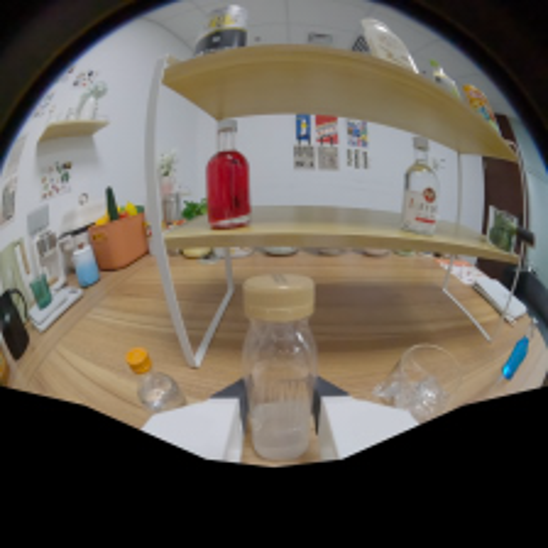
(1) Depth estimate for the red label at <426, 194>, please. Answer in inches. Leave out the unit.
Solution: 5.7
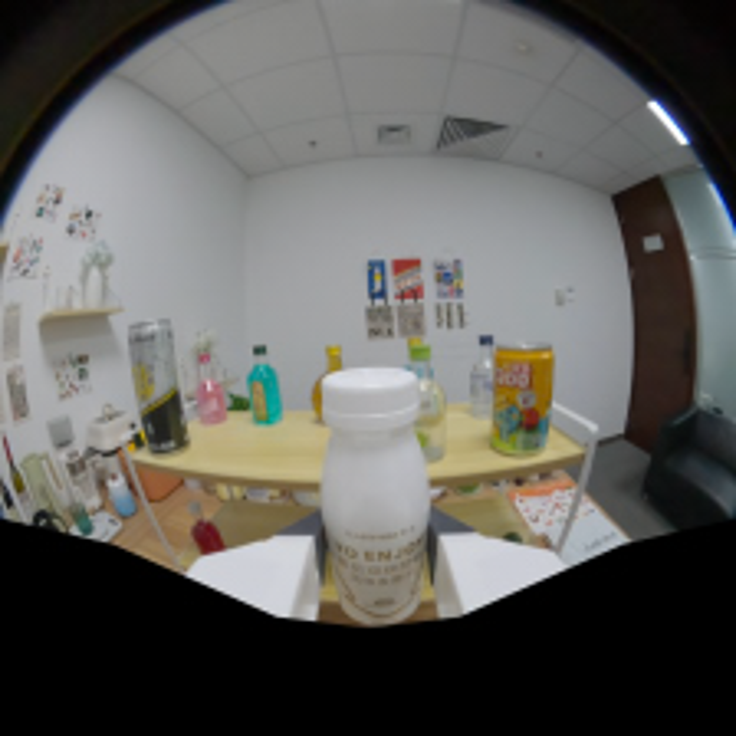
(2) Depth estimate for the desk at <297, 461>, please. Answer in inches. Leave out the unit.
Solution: 9.6
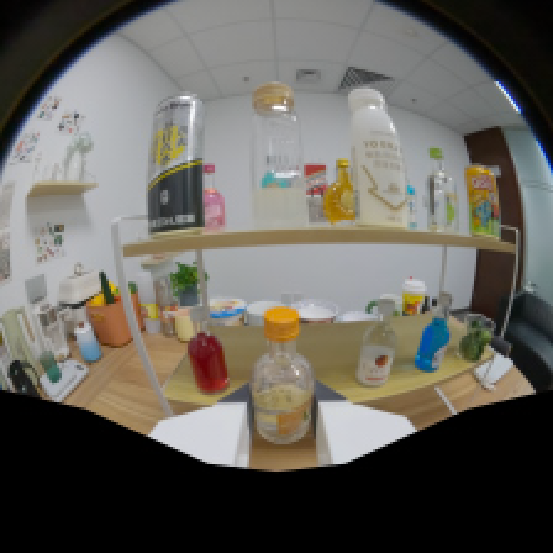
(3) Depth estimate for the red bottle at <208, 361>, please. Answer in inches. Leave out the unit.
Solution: 7.7
